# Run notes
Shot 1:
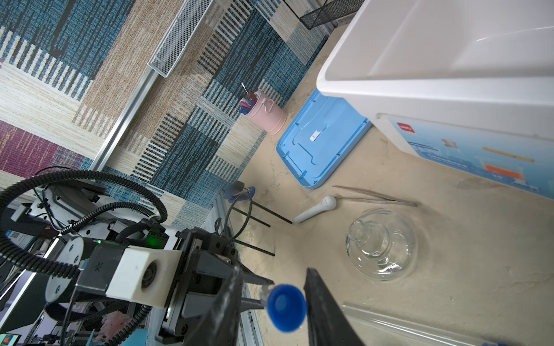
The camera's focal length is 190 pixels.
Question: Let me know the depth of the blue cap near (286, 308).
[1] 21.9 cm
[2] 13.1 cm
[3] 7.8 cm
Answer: 3

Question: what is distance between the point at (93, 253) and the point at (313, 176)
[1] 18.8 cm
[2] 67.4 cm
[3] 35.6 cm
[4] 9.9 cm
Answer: 3

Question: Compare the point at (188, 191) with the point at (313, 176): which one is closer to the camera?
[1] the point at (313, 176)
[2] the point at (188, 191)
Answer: 1

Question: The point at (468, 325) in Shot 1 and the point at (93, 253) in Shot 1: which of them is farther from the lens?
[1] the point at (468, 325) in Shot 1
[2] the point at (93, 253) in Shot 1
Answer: 1

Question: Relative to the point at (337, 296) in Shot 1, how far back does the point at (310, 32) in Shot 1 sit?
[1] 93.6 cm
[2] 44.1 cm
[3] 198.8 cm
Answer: 2

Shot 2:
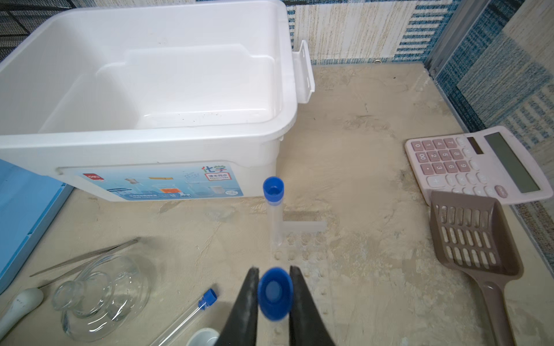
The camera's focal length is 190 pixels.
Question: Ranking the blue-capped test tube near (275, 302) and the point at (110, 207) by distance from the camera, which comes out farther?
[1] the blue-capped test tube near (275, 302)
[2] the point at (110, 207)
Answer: 2

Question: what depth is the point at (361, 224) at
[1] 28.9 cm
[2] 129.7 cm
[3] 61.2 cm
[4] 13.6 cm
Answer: 1

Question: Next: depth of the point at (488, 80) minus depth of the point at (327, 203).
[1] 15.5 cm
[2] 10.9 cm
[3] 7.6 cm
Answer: 3

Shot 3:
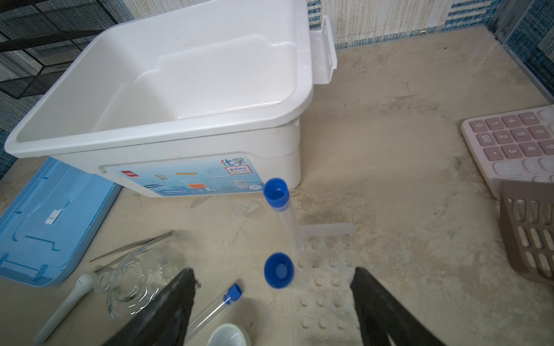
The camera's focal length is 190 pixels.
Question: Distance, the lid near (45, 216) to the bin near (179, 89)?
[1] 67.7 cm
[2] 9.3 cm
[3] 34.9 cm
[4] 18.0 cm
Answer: 3

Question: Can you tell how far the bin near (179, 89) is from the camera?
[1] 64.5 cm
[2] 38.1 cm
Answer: 2

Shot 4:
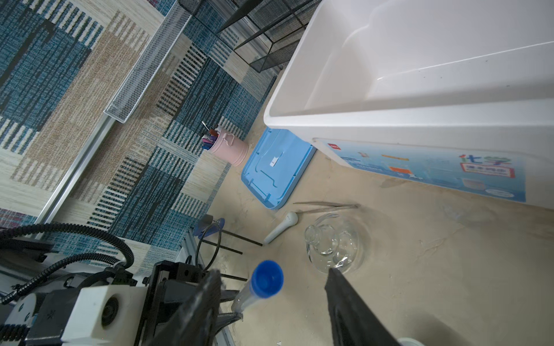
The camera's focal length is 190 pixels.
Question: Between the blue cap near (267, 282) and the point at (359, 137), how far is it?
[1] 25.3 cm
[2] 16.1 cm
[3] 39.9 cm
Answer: 2

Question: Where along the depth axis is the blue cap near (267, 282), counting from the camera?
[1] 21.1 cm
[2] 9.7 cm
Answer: 2

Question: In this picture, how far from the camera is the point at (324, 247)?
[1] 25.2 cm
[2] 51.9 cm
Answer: 1

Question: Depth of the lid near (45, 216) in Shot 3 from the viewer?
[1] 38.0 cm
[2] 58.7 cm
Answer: 1

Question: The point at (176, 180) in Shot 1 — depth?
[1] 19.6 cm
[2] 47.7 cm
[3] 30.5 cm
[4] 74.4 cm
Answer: 4

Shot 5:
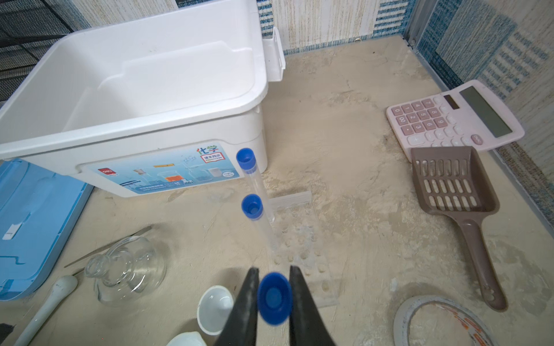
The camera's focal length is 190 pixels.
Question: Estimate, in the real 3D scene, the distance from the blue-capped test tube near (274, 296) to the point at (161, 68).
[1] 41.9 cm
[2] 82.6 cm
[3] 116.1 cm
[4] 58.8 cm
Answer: 1

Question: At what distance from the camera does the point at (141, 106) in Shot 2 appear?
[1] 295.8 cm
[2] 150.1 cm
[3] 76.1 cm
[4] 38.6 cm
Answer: 4

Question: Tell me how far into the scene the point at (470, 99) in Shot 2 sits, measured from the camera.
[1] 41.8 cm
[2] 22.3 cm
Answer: 1

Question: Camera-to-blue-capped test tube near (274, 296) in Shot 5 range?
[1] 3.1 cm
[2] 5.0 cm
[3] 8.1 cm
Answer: 3

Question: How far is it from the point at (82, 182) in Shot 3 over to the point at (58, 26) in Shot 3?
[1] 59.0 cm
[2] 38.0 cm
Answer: 2

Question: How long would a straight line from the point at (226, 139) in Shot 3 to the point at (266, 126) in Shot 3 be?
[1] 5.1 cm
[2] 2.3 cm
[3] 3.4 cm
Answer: 1

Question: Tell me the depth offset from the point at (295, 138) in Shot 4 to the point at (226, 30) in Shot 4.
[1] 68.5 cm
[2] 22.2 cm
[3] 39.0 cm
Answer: 2

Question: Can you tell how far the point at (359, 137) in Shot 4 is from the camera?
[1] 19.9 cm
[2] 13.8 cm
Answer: 1

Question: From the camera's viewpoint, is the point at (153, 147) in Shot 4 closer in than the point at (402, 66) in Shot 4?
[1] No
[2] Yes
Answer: 1

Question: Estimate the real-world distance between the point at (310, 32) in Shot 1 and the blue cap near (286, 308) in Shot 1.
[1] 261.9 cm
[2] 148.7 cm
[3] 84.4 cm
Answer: 3

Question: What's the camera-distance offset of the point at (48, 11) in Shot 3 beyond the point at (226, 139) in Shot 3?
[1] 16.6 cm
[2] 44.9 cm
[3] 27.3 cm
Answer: 3

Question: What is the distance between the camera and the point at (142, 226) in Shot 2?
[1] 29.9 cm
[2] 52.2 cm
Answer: 1

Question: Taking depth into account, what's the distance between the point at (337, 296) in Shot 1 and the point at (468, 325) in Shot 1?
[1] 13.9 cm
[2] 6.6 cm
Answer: 1

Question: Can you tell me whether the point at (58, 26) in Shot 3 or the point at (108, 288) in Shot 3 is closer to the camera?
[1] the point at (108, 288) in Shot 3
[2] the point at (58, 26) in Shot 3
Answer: 1

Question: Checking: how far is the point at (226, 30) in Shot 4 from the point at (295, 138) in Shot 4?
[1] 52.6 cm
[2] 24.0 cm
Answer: 1

